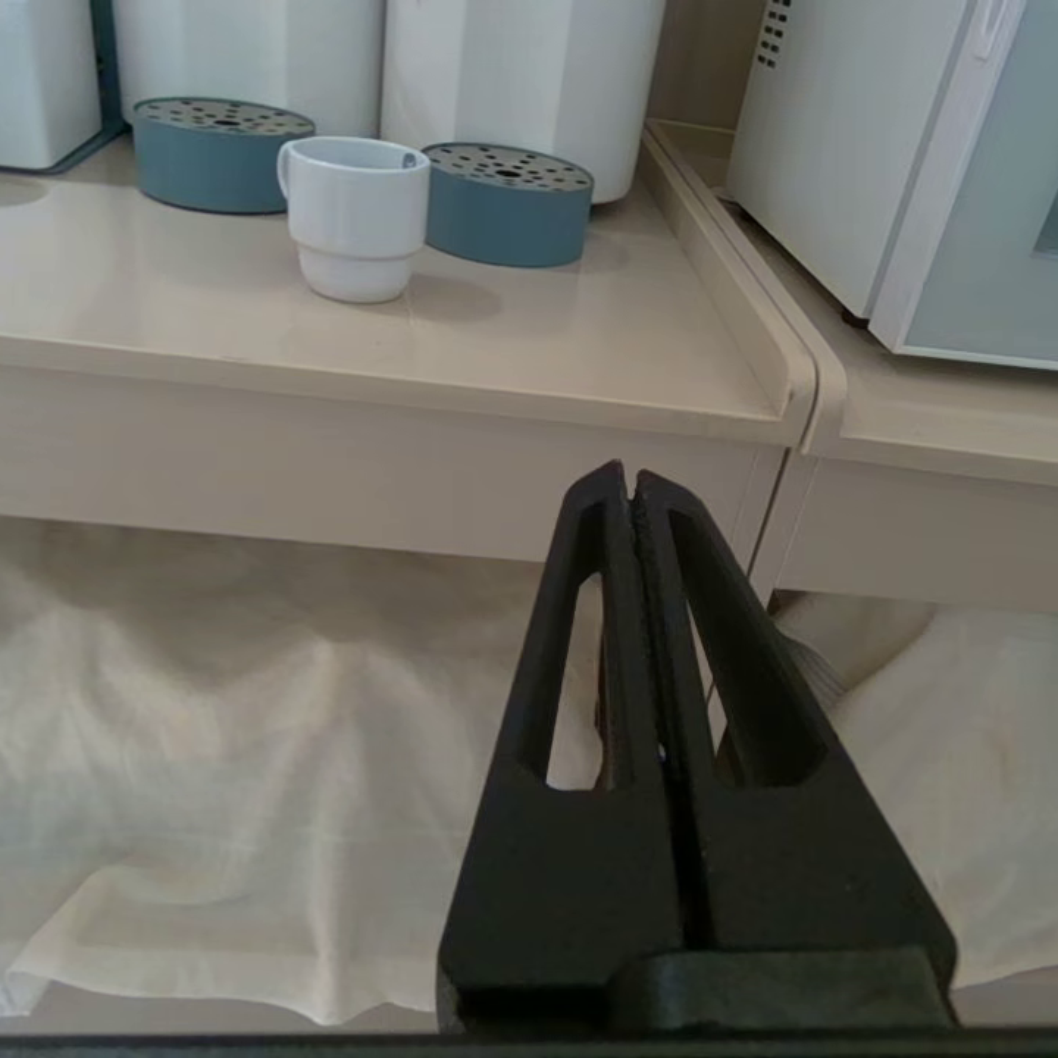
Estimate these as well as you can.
Query: I'd like to know the width of the cup @ (x=353, y=181). Round it.
Result: roughly 3 in
Query: What is the depth value of the white cloth @ (x=85, y=754)? Round it.
Result: roughly 28 in
Query: Can you estimate how far the white cloth @ (x=85, y=754) is from the cup @ (x=353, y=181)? Round it.
Result: roughly 19 in
Query: Range to the cup @ (x=353, y=181)? Round it.
Result: roughly 19 in
